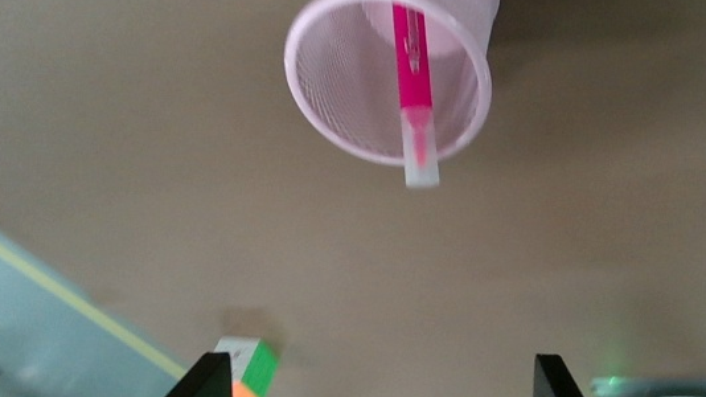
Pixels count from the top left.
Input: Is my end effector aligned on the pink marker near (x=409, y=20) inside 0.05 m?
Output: No.
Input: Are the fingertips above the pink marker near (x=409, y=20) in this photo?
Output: No.
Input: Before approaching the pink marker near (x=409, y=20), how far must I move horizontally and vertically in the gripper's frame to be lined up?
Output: Right 0.6 cm, then up 12.5 cm.
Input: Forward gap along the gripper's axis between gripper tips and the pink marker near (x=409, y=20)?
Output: 8.4 cm.
